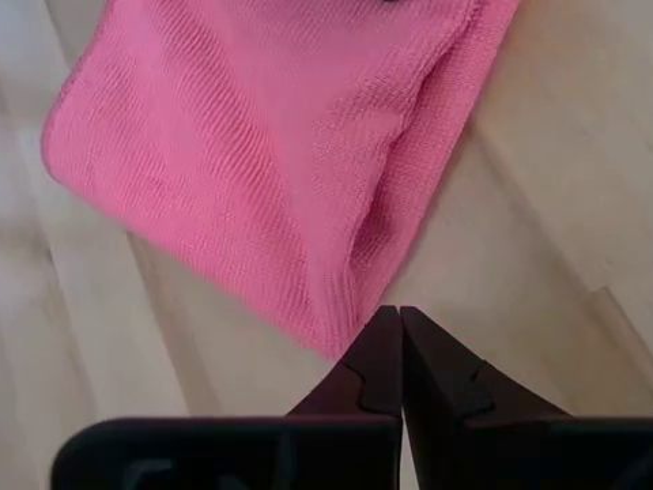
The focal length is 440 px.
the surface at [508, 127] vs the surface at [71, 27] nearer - the surface at [508, 127]
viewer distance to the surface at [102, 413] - 0.190 metres
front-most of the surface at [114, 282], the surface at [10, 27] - the surface at [114, 282]
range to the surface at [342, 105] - 0.134 metres
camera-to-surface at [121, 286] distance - 0.192 metres
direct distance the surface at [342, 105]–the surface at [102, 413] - 0.158 metres
